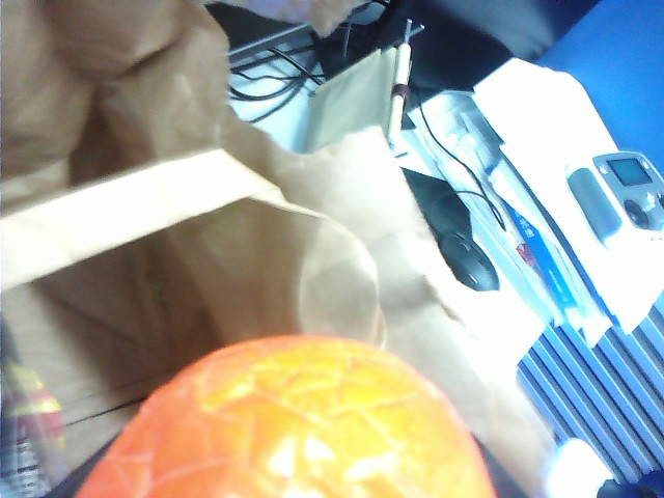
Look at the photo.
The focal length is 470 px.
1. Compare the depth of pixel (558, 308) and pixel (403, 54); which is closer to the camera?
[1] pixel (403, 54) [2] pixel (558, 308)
1
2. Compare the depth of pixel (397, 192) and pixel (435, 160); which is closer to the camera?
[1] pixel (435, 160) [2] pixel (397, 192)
2
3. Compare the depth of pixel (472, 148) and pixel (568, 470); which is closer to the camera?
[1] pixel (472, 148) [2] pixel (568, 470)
2
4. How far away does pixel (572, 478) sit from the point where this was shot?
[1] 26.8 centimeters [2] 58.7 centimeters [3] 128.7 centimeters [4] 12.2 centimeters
2
